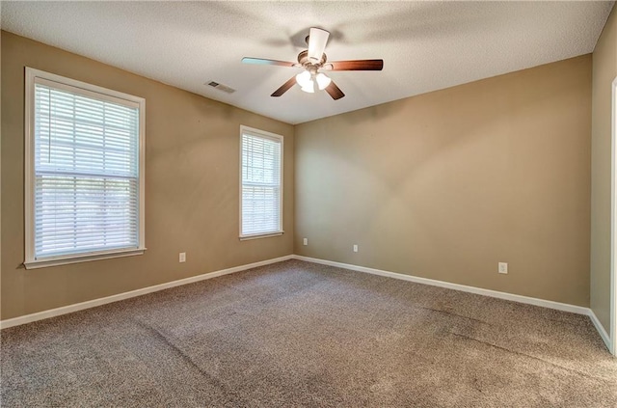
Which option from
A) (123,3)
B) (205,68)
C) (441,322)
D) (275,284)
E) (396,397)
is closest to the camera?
(396,397)

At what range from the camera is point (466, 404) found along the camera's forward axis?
5.10 feet

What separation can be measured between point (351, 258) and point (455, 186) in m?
1.94

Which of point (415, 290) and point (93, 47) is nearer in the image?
point (93, 47)

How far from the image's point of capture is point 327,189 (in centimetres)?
484

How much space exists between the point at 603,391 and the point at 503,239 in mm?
1775

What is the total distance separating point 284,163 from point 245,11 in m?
3.14

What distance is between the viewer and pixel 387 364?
6.34 feet

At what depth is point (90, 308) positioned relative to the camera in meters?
2.88

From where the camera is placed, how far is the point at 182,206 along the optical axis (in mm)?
3715

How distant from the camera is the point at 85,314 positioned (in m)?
2.72

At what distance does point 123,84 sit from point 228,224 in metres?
2.22

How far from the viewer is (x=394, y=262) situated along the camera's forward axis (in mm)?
4055

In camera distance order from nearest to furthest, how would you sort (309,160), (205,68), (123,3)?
(123,3) → (205,68) → (309,160)

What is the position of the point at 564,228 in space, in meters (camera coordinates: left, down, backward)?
(-2.69, 0.25, -2.86)

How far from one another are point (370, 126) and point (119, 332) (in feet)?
13.2

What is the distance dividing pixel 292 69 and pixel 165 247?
107 inches

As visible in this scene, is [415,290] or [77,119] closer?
[77,119]

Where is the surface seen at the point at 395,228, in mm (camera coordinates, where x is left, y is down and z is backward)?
(-1295, 358, -4039)

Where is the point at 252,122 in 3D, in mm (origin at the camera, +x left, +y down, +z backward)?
(955, -1388, -4609)

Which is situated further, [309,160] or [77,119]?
[309,160]

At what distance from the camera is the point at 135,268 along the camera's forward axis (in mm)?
3260

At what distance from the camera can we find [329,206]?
4.82m
